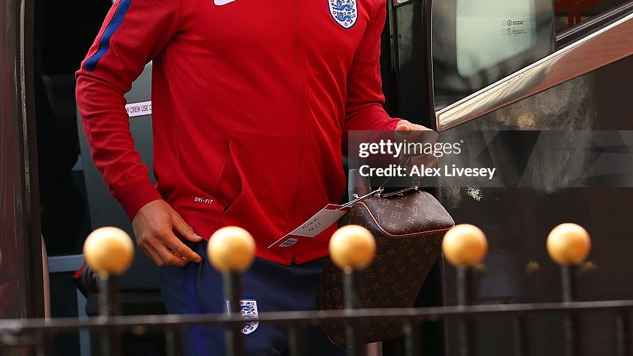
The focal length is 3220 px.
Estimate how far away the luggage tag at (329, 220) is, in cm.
509.0
